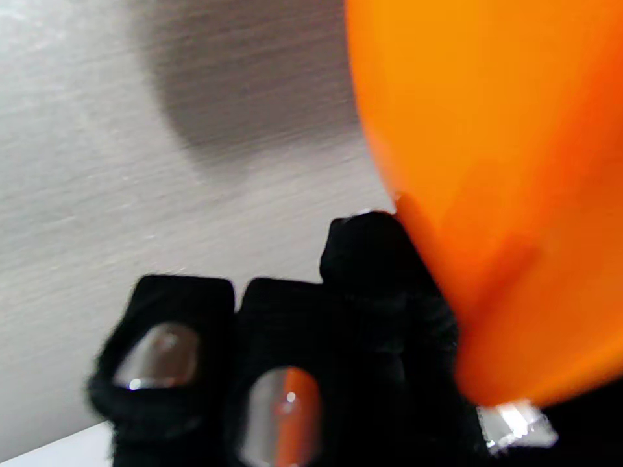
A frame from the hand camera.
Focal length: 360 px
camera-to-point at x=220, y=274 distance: 20.3 centimeters
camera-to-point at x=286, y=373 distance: 7.3 centimeters
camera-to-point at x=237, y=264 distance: 20.2 centimeters
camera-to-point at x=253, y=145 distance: 13.5 centimeters
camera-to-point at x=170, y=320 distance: 7.9 centimeters
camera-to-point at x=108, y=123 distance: 10.8 centimeters
